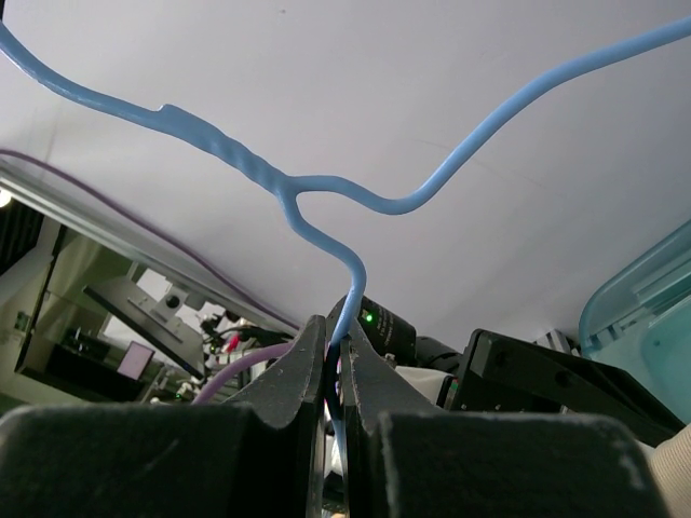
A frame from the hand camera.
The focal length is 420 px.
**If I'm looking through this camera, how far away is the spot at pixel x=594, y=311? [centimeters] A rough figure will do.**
61 centimeters

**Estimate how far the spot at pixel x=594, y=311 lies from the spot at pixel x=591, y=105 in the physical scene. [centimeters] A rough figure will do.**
29 centimeters

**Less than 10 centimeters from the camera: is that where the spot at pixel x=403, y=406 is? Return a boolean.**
True

